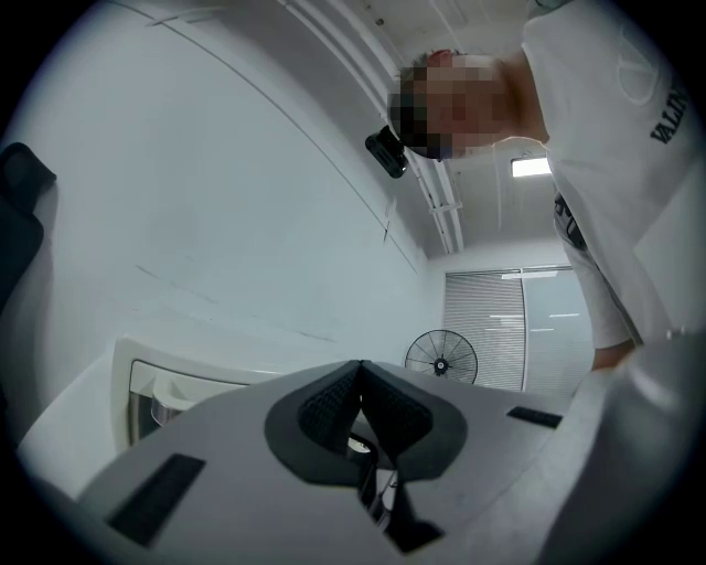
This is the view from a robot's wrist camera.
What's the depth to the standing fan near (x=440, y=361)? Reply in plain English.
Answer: 1.60 m.
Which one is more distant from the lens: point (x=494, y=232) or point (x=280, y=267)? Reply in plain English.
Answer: Point (x=494, y=232), it's more distant.
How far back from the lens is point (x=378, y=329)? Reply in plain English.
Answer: Depth: 1.37 m.
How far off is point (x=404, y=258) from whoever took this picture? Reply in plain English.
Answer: The depth is 1.87 m.
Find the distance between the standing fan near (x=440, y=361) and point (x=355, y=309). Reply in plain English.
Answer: ~1.22 m
